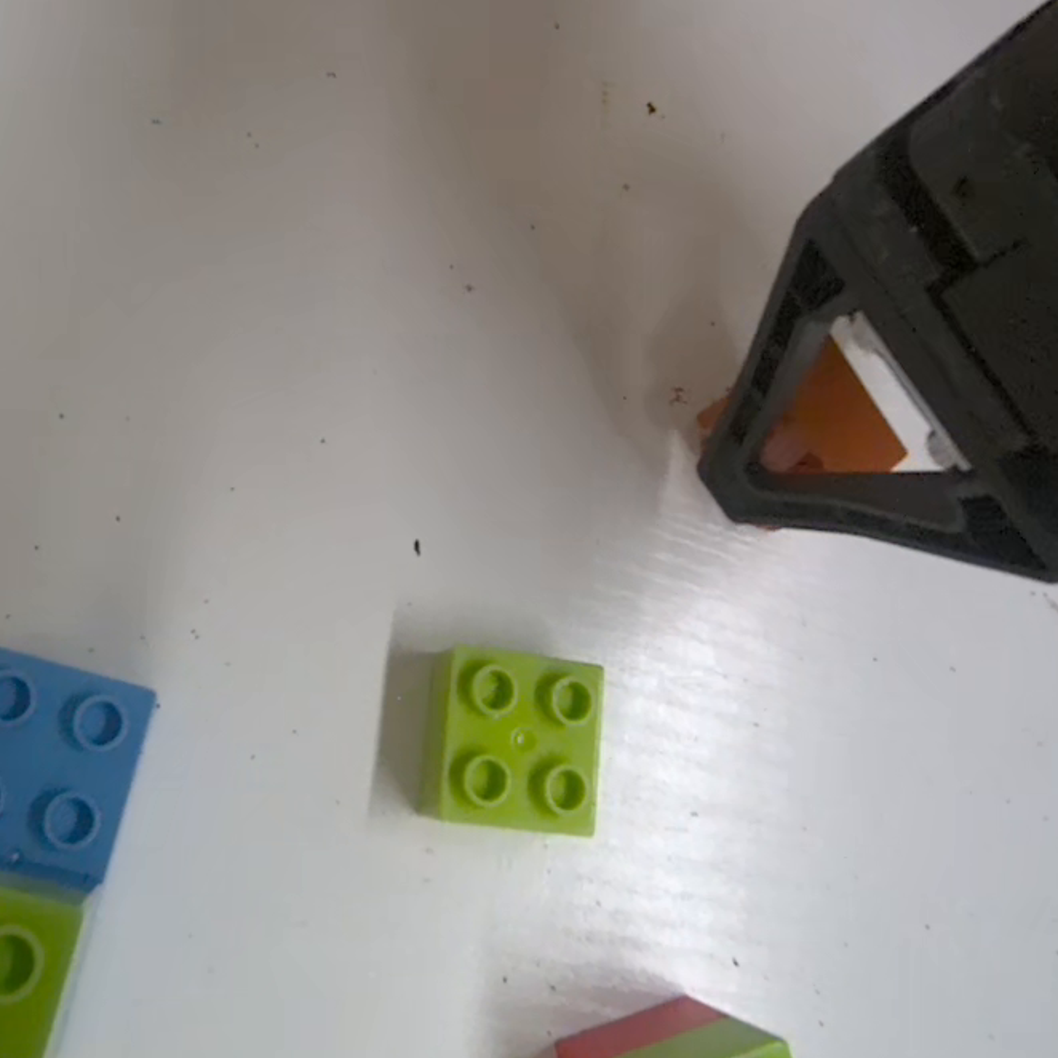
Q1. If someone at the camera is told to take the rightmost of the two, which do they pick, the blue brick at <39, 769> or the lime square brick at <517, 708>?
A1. the lime square brick

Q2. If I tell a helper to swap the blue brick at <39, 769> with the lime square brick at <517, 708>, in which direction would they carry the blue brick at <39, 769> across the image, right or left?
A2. right

